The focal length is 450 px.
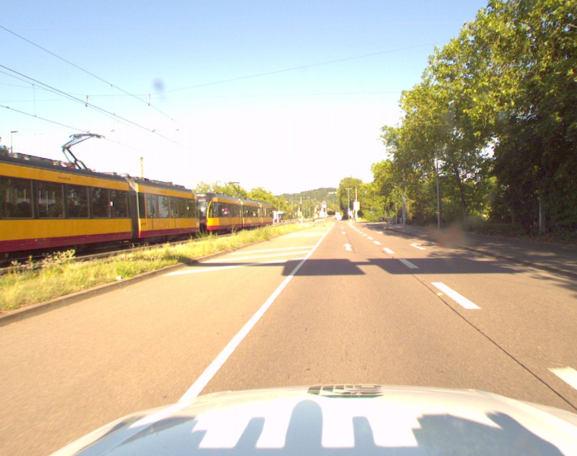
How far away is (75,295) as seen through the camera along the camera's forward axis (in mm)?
8731

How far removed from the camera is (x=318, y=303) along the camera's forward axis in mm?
7968

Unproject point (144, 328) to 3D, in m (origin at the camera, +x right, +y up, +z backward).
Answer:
(-1.91, -1.34, -6.48)

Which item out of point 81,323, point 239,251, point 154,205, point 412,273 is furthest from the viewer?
point 154,205

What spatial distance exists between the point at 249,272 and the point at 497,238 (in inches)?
687

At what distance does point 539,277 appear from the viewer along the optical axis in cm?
1048

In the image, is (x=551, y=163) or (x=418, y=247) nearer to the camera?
(x=551, y=163)

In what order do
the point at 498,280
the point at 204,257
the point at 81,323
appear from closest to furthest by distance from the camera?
the point at 81,323 → the point at 498,280 → the point at 204,257

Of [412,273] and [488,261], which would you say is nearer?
[412,273]

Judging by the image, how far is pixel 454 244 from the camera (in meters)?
22.0

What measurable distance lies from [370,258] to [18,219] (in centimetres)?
1201

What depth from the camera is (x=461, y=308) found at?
7.13 metres

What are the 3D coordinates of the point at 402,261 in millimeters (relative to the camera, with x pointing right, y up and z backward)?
(3989, -1127, -15281)

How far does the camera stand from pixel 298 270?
1293cm

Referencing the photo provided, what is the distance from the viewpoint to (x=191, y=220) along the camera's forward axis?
3339cm

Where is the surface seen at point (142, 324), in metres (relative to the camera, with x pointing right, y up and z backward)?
(-2.01, -1.34, -6.73)

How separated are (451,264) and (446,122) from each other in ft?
51.6

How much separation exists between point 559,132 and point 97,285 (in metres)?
15.5

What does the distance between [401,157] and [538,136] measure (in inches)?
1294

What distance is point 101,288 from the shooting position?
9.63 m

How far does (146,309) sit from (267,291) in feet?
8.14

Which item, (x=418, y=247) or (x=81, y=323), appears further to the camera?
(x=418, y=247)

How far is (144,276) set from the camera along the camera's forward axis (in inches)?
457
